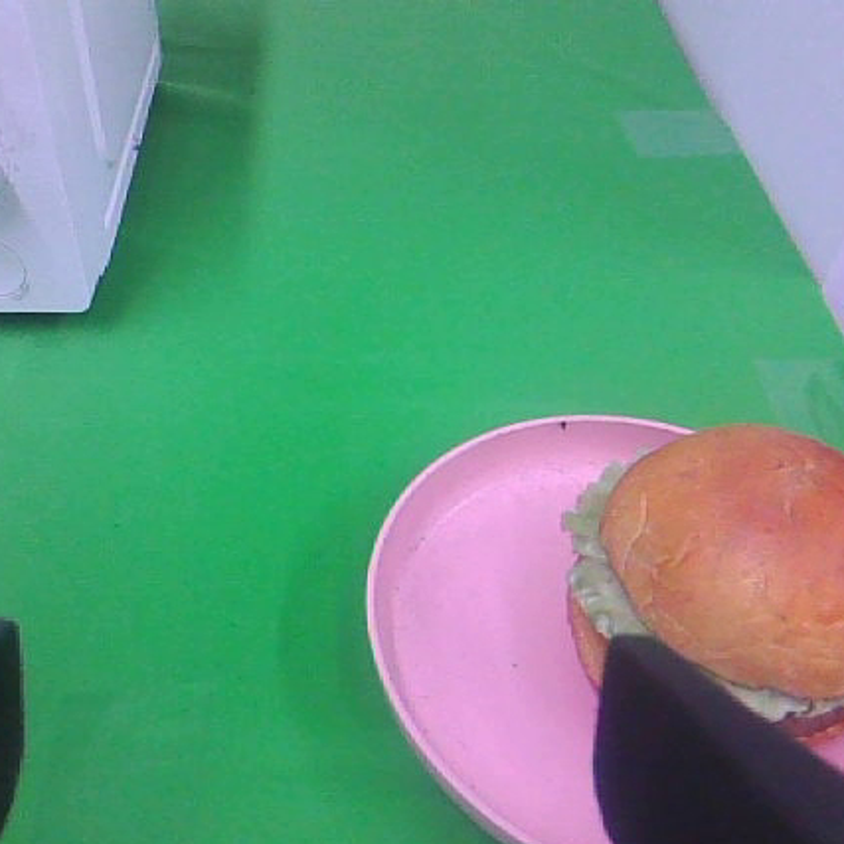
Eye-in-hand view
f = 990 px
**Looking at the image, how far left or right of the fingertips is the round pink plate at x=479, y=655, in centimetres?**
6.9 centimetres right

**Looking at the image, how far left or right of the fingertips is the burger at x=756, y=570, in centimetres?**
14.3 centimetres right

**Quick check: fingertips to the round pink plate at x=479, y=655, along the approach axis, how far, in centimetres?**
23.9 centimetres

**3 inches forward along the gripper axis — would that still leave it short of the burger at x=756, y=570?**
yes

